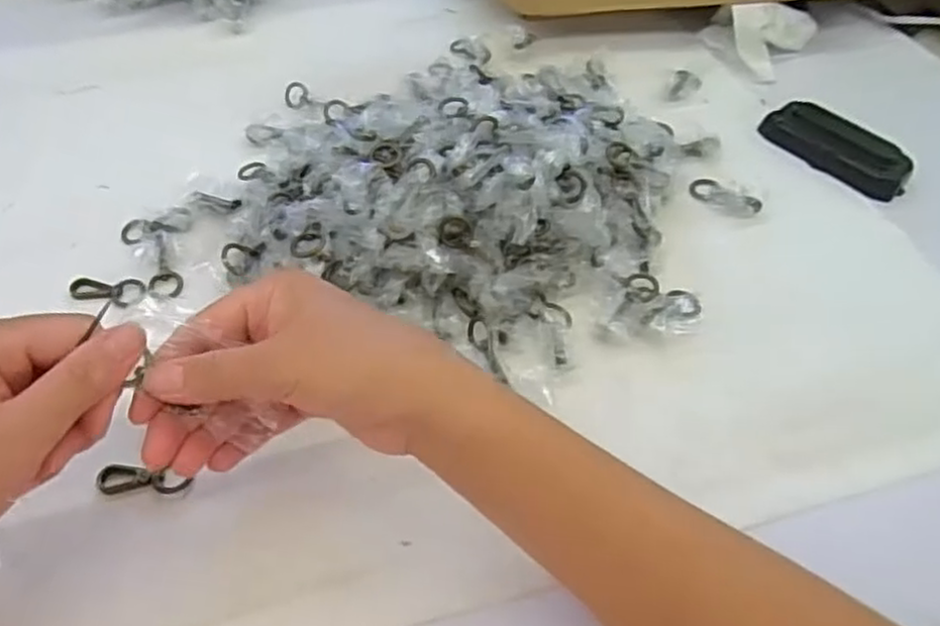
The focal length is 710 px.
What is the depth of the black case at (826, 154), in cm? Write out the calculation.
Endpoints: (766, 115), (904, 190)
Physical size: about 12.4 cm
Size in pixels = sqrt((904 - 766)^2 + (190 - 115)^2) = 157 px
Distance from the camera = focal length * physical size / size in pixels = 710 * 12.4 / 157 = 56.1 cm
